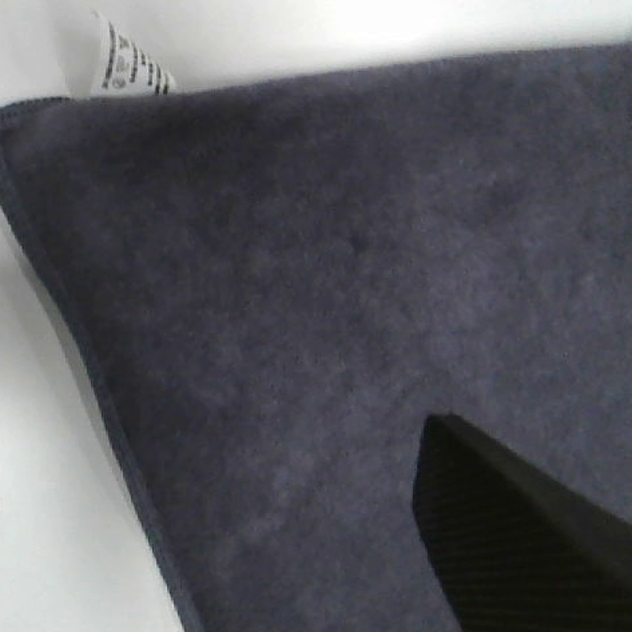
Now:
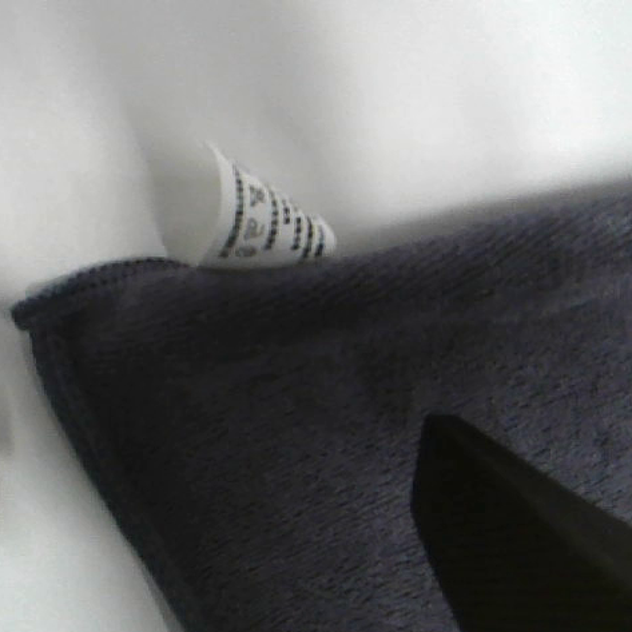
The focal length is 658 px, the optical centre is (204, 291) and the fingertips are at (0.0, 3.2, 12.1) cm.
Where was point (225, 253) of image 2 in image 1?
[104, 82]
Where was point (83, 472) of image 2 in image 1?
[15, 245]
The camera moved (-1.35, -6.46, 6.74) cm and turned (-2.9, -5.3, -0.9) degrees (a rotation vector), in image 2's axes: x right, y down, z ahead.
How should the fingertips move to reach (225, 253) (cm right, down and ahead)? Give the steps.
In image 1: (104, 82)
Lens distortion: small
Corrected for the turn = (104, 82) rotated by (2.9, 5.3, 0.9) degrees = (168, 46)
Disparity in y = 46 - 253 = -207 px
Pixels from centre = 46 - 291 = -245 px
Depth = (focal length * move down - pixels from centre * move ahead) / disparity = (658 * (-6.46) - (-245) * 6.74) / (-207) = (-4250.68 - (-1651.3)) / (-207) = -2599.38 / (-207) = 12.6 cm
Right of the camera = (x - centre x) * depth / focal length = (225 - 204) * 12.6 / 658 = 0.4 cm
Down from the camera = (y - centre y) * depth / focal length = (253 - 291) * 12.6 / 658 = -0.7 cm
From the fingertips = (right, down, depth) - fingertips = (0.4, -0.7, 12.6) - (0.0, 3.2, 12.1) = (0.4, -3.9, 0.5) cm
Between the fingers? no
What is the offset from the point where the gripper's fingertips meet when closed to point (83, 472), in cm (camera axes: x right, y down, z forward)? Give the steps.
In image 1: (15, 245)
Lens distortion: small
Corrected for the turn = (15, 245) rotated by (2.9, 5.3, 0.9) degrees = (80, 210)
Disparity in y = 210 - 472 = -262 px
Pixels from centre = 210 - 291 = -81 px
Depth = (focal length * move down - pixels from centre * move ahead) / disparity = (658 * (-6.46) - (-81) * 6.74) / (-262) = (-4250.68 - (-545.94)) / (-262) = -3704.74 / (-262) = 14.1 cm
Right of the camera = (x - centre x) * depth / focal length = (83 - 204) * 14.1 / 658 = -2.6 cm
Down from the camera = (y - centre y) * depth / focal length = (472 - 291) * 14.1 / 658 = 3.9 cm
From the fingertips = (right, down, depth) - fingertips = (-2.6, 3.9, 14.1) - (0.0, 3.2, 12.1) = (-2.6, 0.7, 2.0) cm
Between the fingers? no
